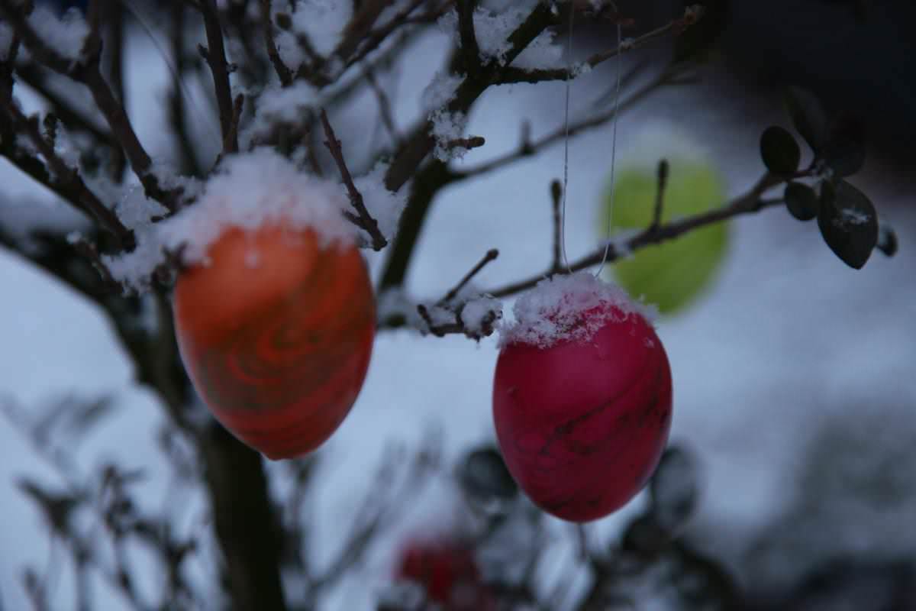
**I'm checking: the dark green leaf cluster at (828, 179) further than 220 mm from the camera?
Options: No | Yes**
Yes

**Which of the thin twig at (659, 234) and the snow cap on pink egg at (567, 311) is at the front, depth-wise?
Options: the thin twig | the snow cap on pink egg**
the snow cap on pink egg

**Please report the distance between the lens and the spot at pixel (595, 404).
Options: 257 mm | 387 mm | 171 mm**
257 mm

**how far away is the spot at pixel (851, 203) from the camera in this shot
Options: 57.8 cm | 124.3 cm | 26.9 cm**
26.9 cm

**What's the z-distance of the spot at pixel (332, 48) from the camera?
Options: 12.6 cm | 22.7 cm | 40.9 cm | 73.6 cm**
22.7 cm

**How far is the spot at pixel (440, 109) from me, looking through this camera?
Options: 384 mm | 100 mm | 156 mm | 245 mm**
245 mm

